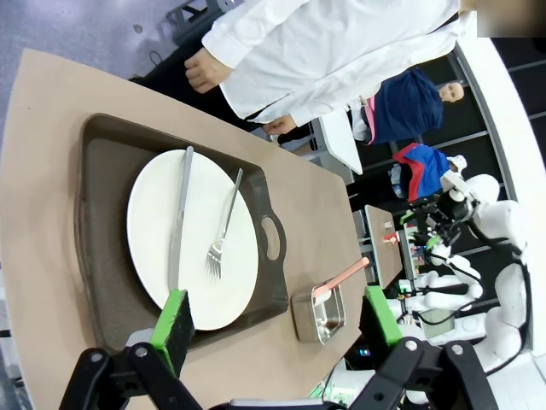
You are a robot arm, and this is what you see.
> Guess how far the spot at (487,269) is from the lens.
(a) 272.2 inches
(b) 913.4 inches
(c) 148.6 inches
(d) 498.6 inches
c
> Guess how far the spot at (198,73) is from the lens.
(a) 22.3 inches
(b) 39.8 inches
a
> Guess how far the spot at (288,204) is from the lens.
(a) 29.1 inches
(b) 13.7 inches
a
